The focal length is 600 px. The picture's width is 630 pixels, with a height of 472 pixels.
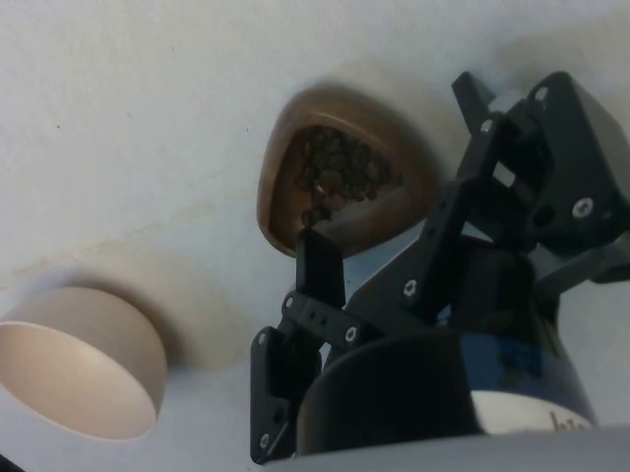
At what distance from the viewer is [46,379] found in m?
0.417

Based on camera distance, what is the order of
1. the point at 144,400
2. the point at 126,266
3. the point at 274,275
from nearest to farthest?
1. the point at 274,275
2. the point at 126,266
3. the point at 144,400

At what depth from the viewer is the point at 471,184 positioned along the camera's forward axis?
168 millimetres

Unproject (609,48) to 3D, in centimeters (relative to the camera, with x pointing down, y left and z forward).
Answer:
(-7.1, -10.4, 21.5)

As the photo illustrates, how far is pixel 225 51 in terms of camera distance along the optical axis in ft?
0.838

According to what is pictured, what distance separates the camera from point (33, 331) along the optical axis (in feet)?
1.319

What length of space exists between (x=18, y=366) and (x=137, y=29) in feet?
0.838

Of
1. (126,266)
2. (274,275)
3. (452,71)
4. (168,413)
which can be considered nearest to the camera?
(452,71)

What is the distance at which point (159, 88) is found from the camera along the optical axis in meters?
0.276

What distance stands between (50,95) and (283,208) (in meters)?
0.128

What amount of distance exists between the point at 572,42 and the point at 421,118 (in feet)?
0.204

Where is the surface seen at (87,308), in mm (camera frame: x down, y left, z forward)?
(36, 135, 354)

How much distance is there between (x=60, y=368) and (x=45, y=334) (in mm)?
28

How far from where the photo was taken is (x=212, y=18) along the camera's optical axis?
247 mm

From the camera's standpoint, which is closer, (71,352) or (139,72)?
(139,72)

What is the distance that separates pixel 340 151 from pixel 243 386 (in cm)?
22.5

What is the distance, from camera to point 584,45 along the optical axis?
0.710ft

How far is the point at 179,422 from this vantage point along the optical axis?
48.7cm

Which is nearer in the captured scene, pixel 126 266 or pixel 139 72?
pixel 139 72

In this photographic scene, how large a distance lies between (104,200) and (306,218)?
4.72 inches

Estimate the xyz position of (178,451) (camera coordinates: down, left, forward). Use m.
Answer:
(0.178, 0.120, 0.523)

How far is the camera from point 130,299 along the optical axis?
1.283ft

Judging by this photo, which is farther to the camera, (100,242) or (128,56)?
(100,242)
